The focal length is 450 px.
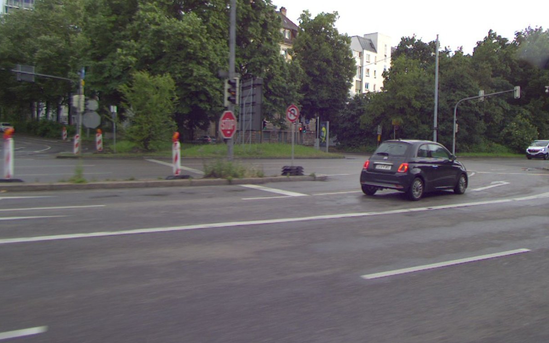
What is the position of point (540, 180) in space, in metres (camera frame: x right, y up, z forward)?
(9.37, -0.33, 15.13)

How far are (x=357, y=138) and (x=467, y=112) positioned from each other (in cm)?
1287

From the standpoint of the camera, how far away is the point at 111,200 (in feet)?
30.2

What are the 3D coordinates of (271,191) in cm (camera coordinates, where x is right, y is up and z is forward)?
(-5, -46, 1104)

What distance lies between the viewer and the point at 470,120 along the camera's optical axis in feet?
158

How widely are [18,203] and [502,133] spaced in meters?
54.5

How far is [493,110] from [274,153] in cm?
3512

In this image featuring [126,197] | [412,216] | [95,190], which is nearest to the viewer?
[412,216]

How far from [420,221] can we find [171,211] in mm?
4372

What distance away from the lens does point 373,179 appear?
1066cm

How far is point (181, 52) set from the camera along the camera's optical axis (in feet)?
116

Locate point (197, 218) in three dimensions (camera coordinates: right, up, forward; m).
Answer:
(-1.26, -0.73, 7.55)

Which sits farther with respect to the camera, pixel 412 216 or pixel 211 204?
pixel 211 204

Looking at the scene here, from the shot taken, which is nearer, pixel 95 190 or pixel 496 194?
pixel 95 190

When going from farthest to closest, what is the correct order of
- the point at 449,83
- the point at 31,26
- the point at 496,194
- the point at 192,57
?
the point at 31,26
the point at 449,83
the point at 192,57
the point at 496,194

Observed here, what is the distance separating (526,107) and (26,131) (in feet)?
222

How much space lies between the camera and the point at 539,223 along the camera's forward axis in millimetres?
7631

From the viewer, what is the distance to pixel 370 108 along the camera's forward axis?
49162 mm

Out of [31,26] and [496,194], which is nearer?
[496,194]

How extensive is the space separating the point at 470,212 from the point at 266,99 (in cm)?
3274

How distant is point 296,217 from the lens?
7.79 meters

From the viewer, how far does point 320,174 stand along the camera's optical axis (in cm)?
1685

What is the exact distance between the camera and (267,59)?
137 feet
